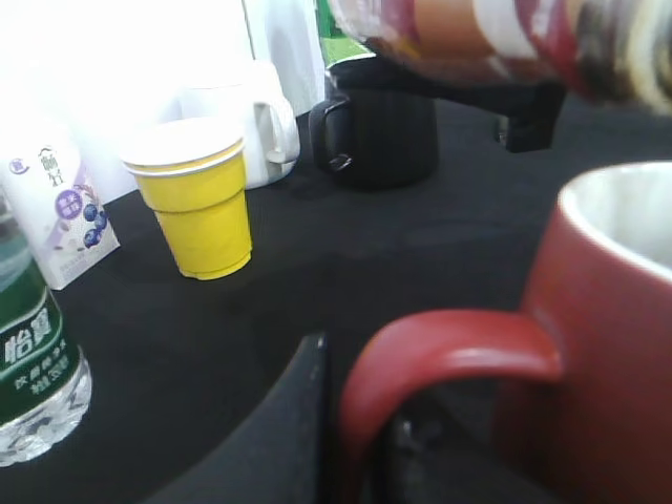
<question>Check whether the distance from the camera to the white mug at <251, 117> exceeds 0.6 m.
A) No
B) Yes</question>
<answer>A) No</answer>
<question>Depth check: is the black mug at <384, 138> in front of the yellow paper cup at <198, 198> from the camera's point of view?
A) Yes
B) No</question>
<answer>B) No</answer>
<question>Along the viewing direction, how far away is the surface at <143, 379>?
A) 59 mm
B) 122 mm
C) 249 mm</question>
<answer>C) 249 mm</answer>
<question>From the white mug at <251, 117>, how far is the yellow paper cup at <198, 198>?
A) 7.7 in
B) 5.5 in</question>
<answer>B) 5.5 in</answer>
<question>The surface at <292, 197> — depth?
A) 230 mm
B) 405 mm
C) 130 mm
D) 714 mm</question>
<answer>B) 405 mm</answer>
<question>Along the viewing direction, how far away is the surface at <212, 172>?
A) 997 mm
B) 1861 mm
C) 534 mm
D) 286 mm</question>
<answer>D) 286 mm</answer>
